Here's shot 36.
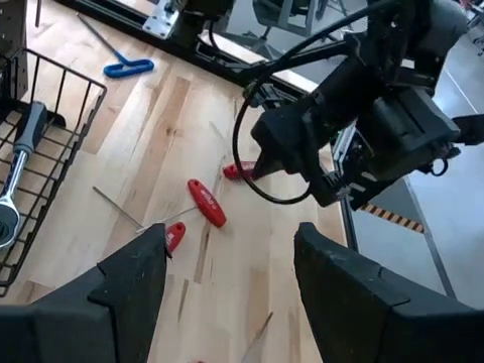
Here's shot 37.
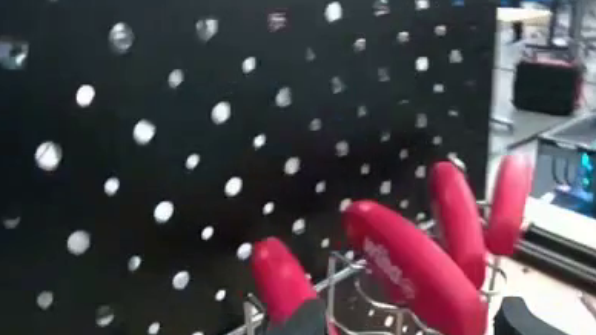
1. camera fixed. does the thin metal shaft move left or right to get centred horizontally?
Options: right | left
left
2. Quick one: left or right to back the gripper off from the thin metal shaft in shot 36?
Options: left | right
right
